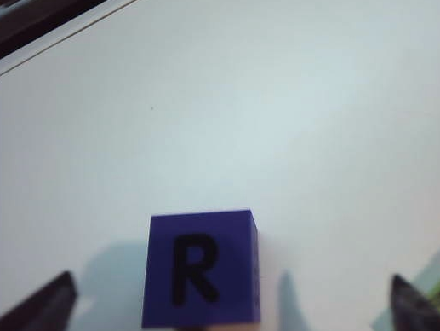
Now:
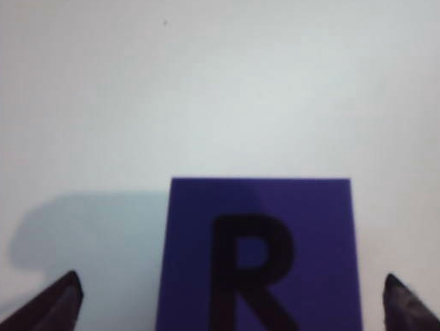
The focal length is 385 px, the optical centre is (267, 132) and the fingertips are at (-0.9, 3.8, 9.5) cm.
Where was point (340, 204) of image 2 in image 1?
[244, 223]
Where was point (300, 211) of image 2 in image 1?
[222, 229]
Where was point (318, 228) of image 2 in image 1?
[232, 238]
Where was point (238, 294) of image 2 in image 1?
[187, 279]
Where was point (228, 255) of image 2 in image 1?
[183, 256]
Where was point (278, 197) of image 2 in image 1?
[210, 223]
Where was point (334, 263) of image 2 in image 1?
[240, 257]
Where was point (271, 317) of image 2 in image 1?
[206, 287]
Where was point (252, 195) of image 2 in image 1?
[195, 223]
